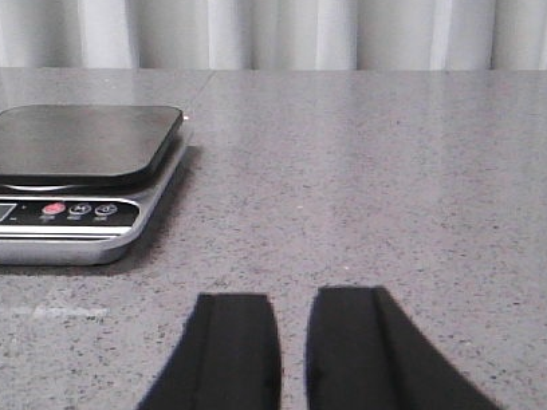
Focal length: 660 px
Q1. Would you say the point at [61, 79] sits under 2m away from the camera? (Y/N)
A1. Y

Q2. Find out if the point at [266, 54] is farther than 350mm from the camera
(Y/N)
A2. Y

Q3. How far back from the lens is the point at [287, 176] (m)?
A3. 0.471m

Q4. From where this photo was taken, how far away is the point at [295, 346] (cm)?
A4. 29.3cm

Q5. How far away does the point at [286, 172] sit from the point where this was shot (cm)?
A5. 47.9cm

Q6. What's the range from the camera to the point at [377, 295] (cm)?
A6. 11.3cm

